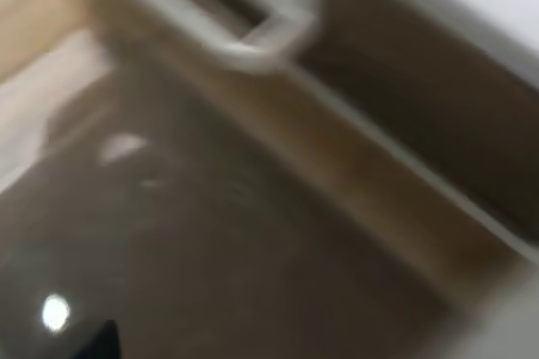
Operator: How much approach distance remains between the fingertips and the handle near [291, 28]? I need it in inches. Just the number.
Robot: 16.2
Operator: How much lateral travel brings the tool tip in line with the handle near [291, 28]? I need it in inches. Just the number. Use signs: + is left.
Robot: +1.4
